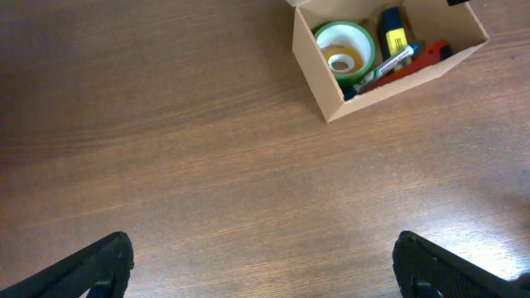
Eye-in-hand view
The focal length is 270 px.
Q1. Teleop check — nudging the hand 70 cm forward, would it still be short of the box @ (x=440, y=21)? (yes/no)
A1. No.

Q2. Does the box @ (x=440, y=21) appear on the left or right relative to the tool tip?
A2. Right.

